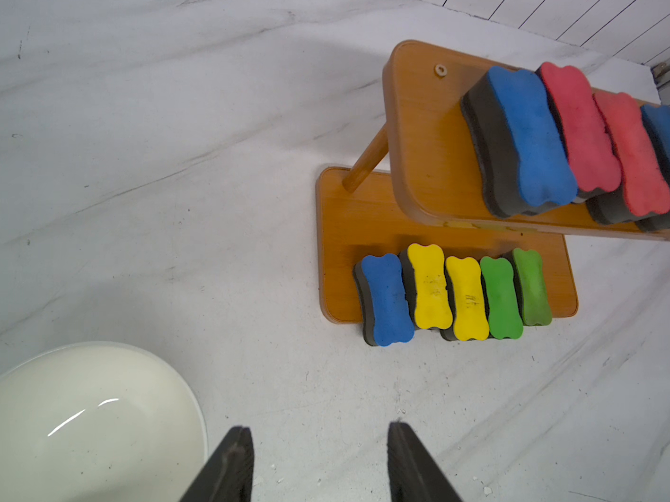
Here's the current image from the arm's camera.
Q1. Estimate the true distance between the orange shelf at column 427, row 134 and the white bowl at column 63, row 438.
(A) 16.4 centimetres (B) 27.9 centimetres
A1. B

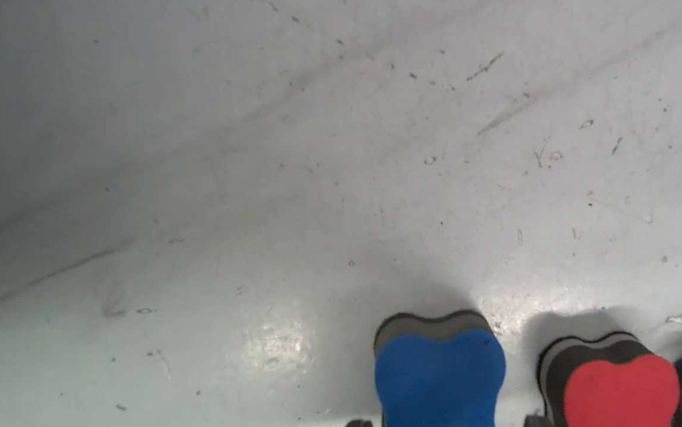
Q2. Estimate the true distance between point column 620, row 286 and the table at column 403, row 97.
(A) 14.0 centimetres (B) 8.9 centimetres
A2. B

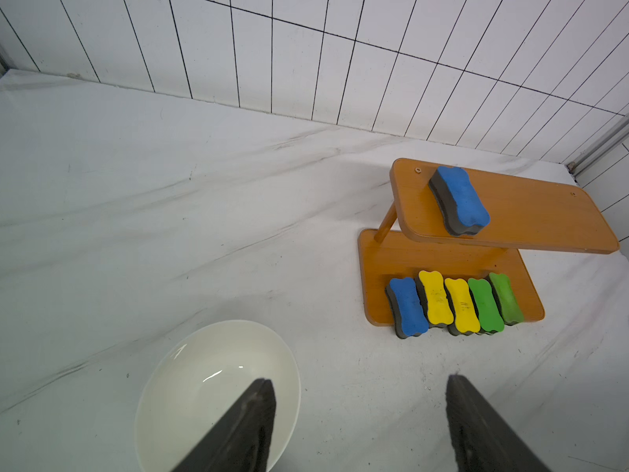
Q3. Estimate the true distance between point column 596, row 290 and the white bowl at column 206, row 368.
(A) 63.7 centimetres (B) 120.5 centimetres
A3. A

